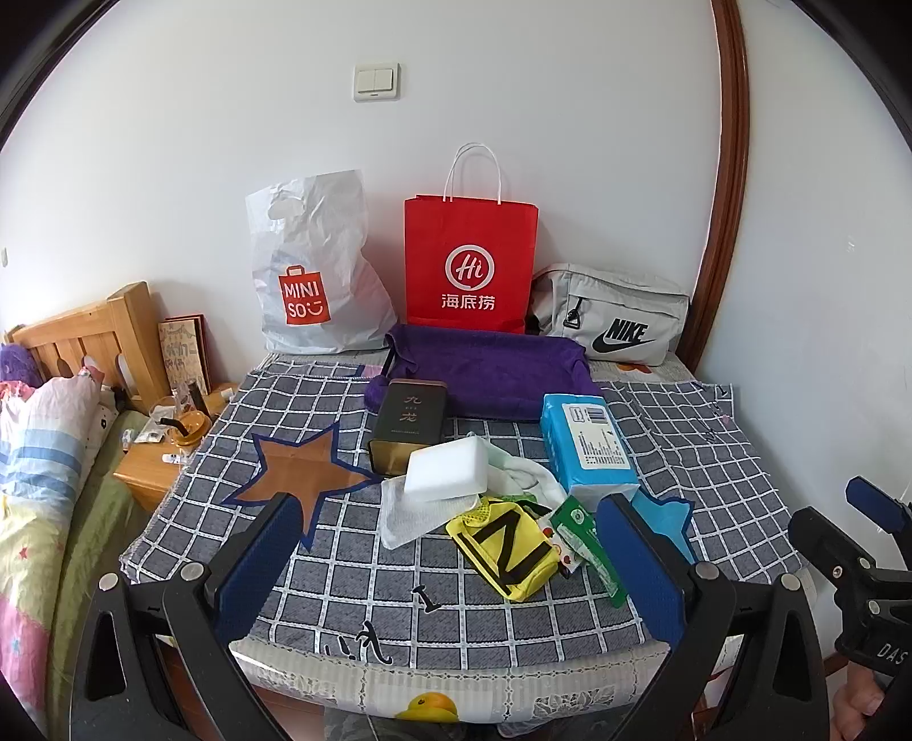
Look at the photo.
Input: If you set the white plastic bag at 324,299 next to the white foam block at 448,469 on a table, which would be smaller?
Output: The white foam block.
Input: If the robot picked up the white plastic bag at 324,299, which horizontal direction would it need to carry it to reach the purple towel at 495,374?
Output: Right.
Input: Would a robot that picked up the white foam block at 448,469 and carried it to the white plastic bag at 324,299 need to move it farther from the camera or closer to the camera?
Output: Farther.
Input: The white plastic bag at 324,299 doesn't move. Which direction in the frame, up or down, does the white foam block at 448,469 have to travel to reach it?
Output: Up.
Input: Please state how far the white foam block at 448,469 has to travel left/right, up/down and forward/back, in directions relative to the camera, to get to the purple towel at 495,374.
Output: 3.1 inches right; 4.2 inches up; 10.4 inches forward.
